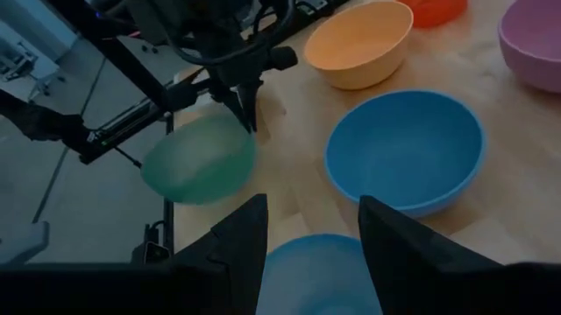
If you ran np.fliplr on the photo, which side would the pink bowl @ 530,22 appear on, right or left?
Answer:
left
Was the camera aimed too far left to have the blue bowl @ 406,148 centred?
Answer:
yes
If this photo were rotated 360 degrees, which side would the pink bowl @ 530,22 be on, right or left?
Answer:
right
